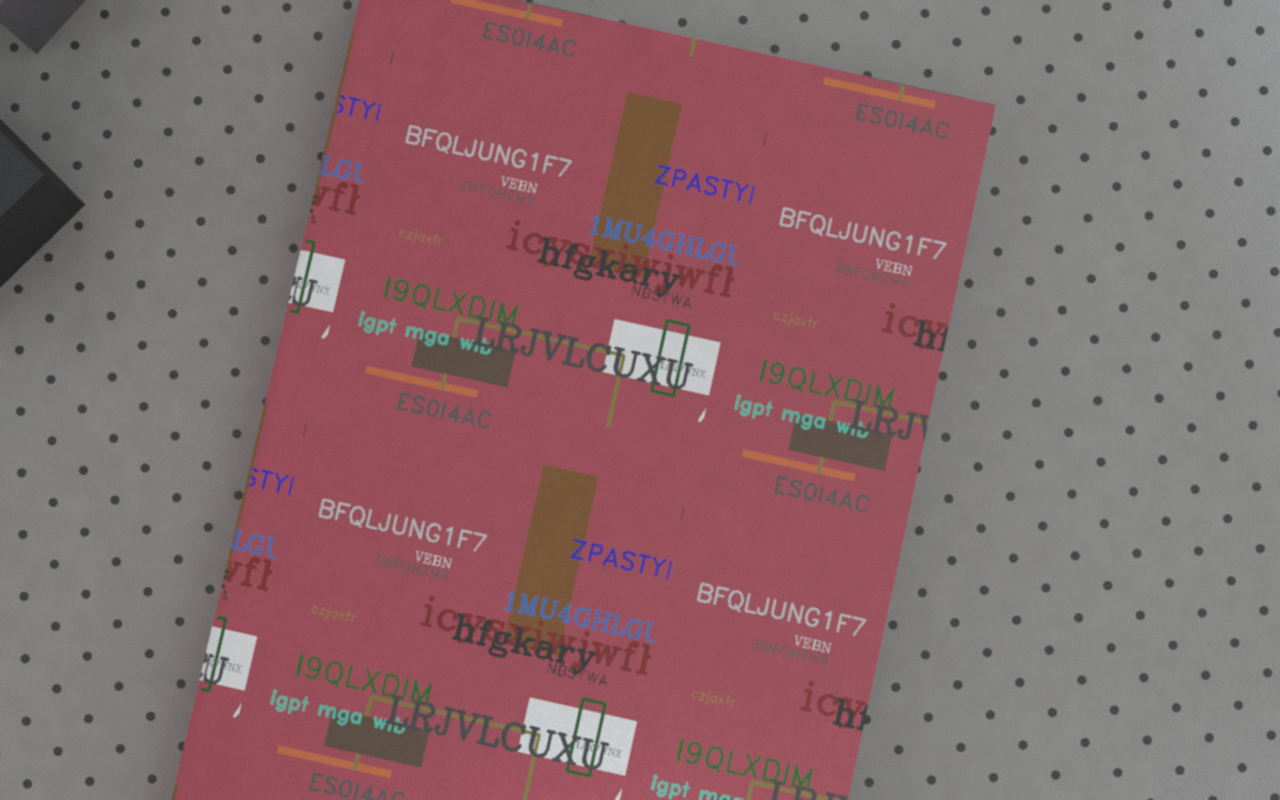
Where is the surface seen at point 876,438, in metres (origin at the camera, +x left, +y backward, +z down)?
(-0.060, -0.599, 0.010)

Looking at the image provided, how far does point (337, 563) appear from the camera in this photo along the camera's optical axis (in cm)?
59.7

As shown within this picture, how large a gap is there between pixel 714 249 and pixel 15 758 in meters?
0.223

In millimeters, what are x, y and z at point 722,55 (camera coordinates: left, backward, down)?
(-21, -607, -88)

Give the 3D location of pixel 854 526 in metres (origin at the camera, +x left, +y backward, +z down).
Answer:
(-0.054, -0.598, 0.032)

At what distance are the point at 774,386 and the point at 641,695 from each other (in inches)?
3.32

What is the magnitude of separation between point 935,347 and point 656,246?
75mm

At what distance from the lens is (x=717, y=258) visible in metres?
0.603

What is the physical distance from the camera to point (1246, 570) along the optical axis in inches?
24.36

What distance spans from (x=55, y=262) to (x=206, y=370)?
0.161 feet

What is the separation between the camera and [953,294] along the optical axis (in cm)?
60.2

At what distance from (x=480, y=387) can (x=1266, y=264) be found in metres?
0.209

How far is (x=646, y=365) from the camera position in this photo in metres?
0.601

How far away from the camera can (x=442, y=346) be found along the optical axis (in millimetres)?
601

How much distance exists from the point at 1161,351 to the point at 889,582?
98 millimetres

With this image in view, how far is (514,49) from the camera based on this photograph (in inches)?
23.90

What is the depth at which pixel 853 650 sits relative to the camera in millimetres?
595

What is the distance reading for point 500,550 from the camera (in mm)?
597
